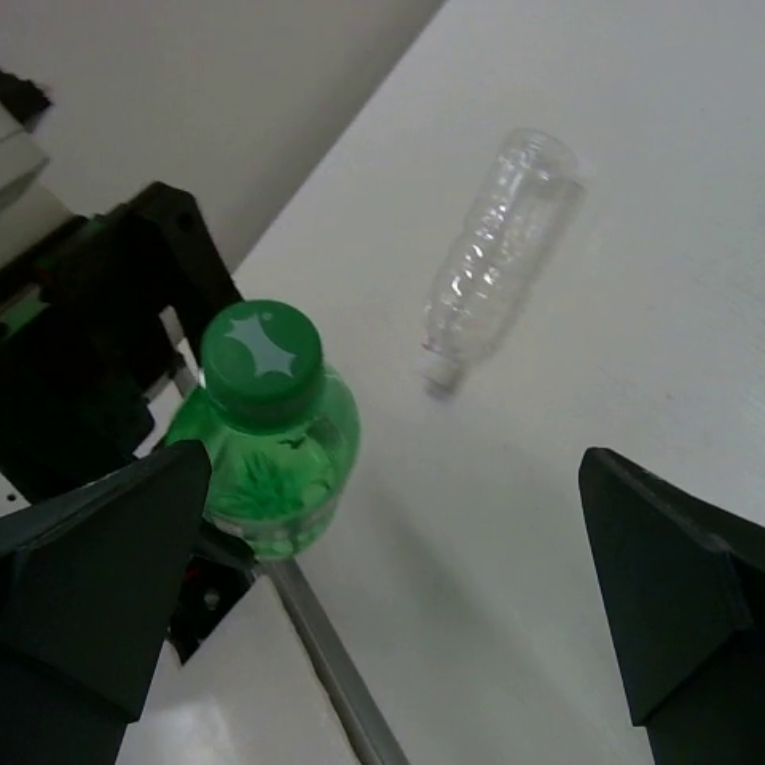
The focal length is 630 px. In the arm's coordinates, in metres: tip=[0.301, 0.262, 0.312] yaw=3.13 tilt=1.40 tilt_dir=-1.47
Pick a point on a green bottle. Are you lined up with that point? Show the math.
Green bottle: pixel (271, 413)
Spot straight below the gripper: (682, 615)
Gap right in the picture ~ -0.031 m
Gap up in the picture ~ 0.016 m
Picture right, in the arm's axes = (cos(yaw), sin(yaw)) = (cos(3.13), sin(3.13)) = (-1.000, 0.012)
Picture up, in the arm's axes = (-sin(yaw), cos(yaw)) = (-0.012, -1.000)
Move = gap right * picture right + gap up * picture up = -0.031 * (-1.000, 0.012) + 0.016 * (-0.012, -1.000) = (0.031, -0.016) m
New position = tip + move = (0.301, 0.262) + (0.031, -0.016) = (0.332, 0.246) m
Length of the move = sqrt(0.031**2 + (-0.016)**2) = 0.035 m
Lined up (within 0.02 m)? 0.035 >= 0.02, so no
